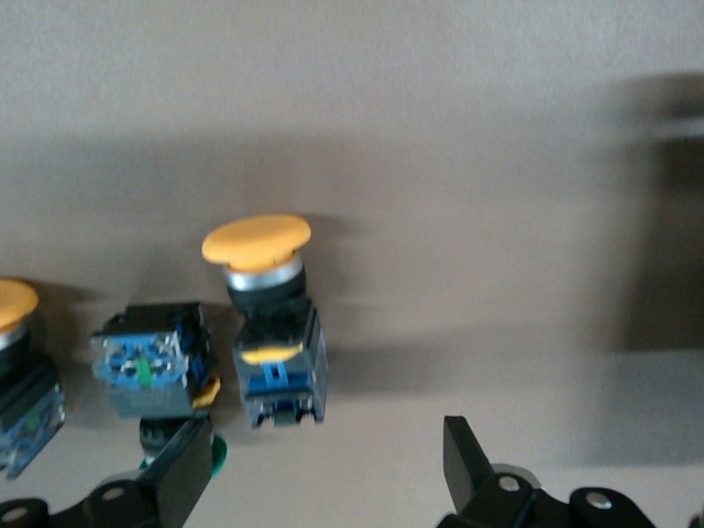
would the yellow-capped button at (253, 244) be more than 8.1 cm across
1) No
2) Yes
1) No

From the camera, how far is the yellow-capped button at (253, 244)?
1) 21 cm
2) 14 cm
2) 14 cm

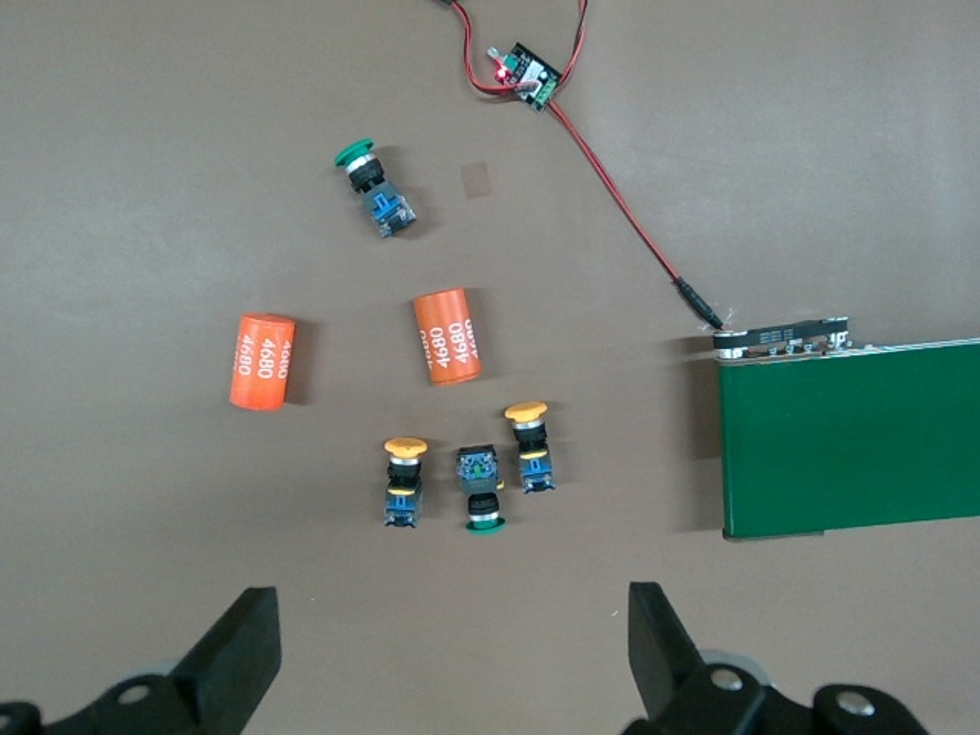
would the orange cylinder at (440, 313) be more than 7.2 cm across
1) No
2) Yes
1) No

From the camera, how far is the yellow-capped button at (406, 447)?
1) 179 cm
2) 98 cm
3) 29 cm
4) 54 cm
4) 54 cm

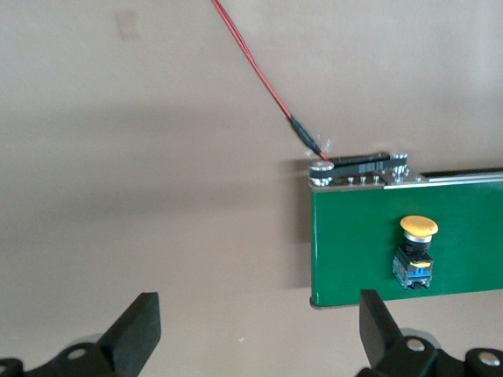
From the camera, how far is the yellow-capped button at (419, 227)?
1) 64 cm
2) 13 cm
3) 37 cm
4) 22 cm
3) 37 cm

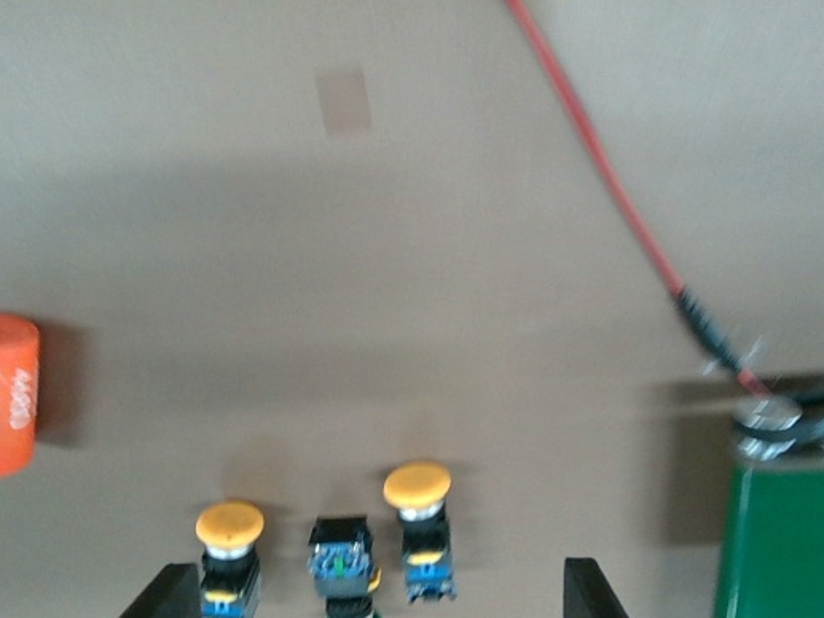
From the camera, how far is the yellow-capped button at (421, 485)?
1) 124 cm
2) 66 cm
3) 19 cm
4) 35 cm
4) 35 cm

